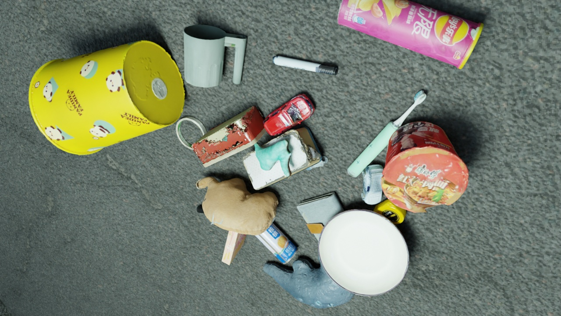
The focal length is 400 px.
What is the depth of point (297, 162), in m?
0.840
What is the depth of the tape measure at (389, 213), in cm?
83.3
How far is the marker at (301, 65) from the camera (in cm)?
77.0
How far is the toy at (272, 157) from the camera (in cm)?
81.5
